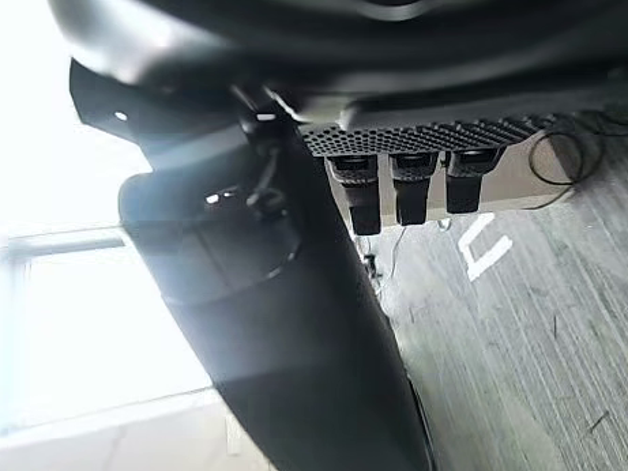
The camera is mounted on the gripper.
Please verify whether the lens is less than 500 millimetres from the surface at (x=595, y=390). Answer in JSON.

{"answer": false}

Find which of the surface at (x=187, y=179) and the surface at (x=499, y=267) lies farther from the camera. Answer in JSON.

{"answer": "surface at (x=499, y=267)"}

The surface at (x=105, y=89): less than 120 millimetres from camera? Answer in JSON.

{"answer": true}

